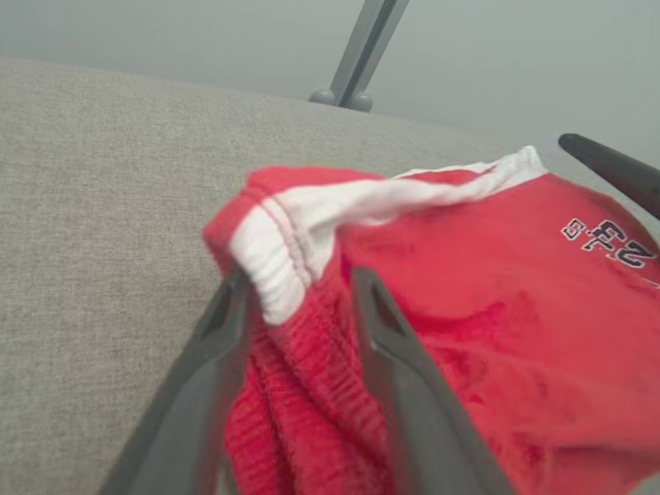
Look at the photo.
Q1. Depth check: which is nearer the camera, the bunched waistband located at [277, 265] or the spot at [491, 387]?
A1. the bunched waistband located at [277, 265]

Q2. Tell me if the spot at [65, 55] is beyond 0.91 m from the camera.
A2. no

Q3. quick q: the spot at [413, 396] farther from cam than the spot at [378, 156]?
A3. no

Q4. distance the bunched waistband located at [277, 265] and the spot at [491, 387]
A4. ~0.086 m

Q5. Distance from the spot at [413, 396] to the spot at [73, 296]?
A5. ~0.114 m

